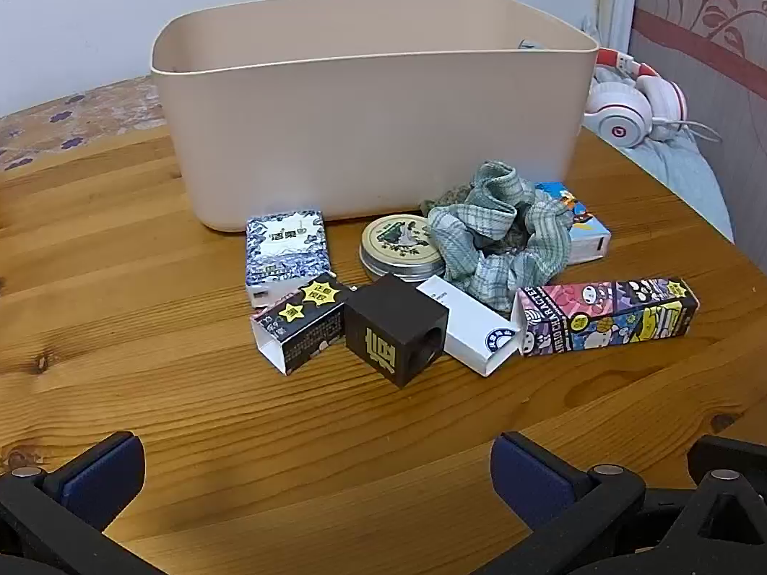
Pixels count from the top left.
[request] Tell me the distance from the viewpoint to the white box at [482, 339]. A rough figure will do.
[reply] 258 mm
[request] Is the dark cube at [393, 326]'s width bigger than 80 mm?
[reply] No
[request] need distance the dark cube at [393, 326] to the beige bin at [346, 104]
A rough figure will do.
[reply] 131 mm
